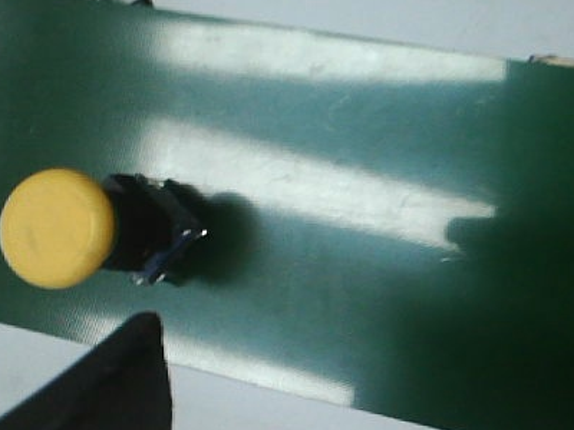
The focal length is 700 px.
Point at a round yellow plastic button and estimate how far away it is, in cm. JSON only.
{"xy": [56, 225], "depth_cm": 21.1}
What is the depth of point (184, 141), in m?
0.292
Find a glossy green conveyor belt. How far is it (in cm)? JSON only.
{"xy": [424, 212], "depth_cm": 27.3}
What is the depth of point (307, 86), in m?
0.285
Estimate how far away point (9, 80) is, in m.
0.308
